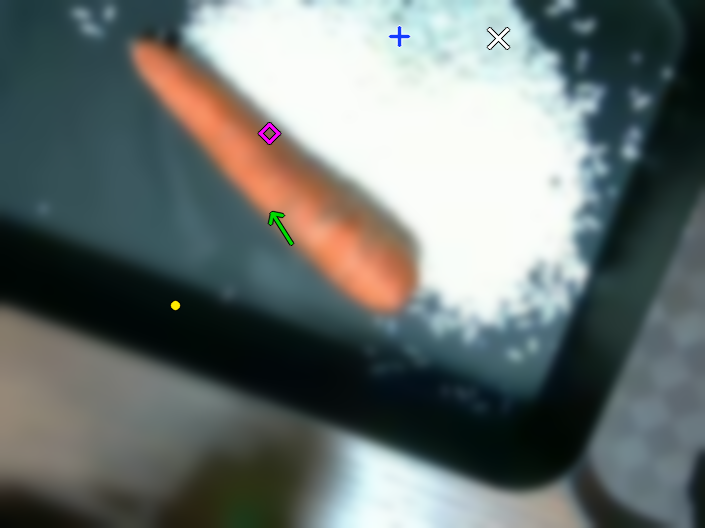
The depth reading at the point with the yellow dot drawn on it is 30 centimeters.
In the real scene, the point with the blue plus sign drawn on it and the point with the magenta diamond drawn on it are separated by 6 centimeters, point to point.
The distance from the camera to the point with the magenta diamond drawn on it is 28 centimeters.
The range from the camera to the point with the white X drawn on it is 27 centimeters.
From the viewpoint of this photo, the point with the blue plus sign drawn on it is 27 centimeters away.
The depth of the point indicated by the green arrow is 27 centimeters.
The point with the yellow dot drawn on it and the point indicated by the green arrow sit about 6 centimeters from each other.
